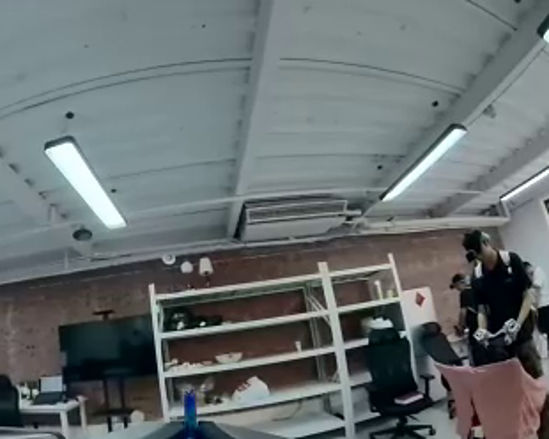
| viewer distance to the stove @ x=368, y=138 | not in this picture |
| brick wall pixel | x=38, y=323 |
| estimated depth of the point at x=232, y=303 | 3.25 m |
